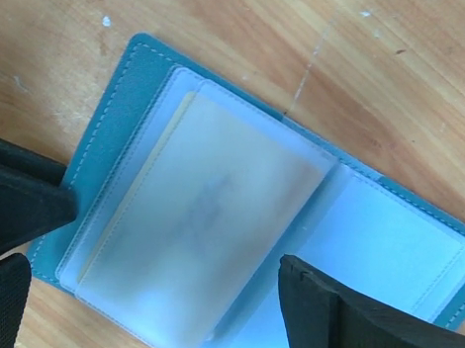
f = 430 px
Query: how far ahead of the gripper tips is the blue folding wallet along its axis
Use a full sentence.
Result: For the fingertips to be even with the blue folding wallet, the arm must advance 0.022 m.
